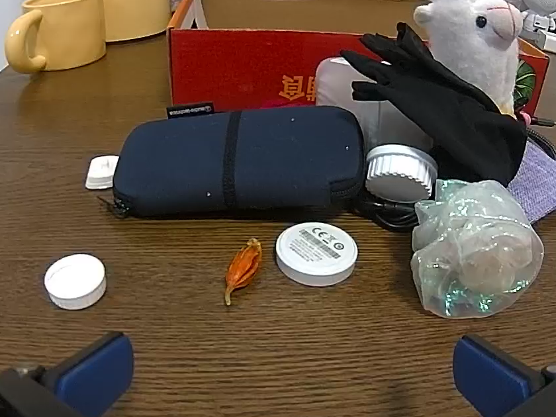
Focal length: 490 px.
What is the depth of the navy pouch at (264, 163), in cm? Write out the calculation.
Physical span ≈ 14.0 cm
Endpoints: (116, 163), (365, 163)
Span in the image = 365 - 116 = 249 px
Distance = focal length · physical span / span in the image = 490 · 14.0 / 249 = 27.6 cm
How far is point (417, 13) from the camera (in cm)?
27.4
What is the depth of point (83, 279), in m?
0.21
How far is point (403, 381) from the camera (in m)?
0.19
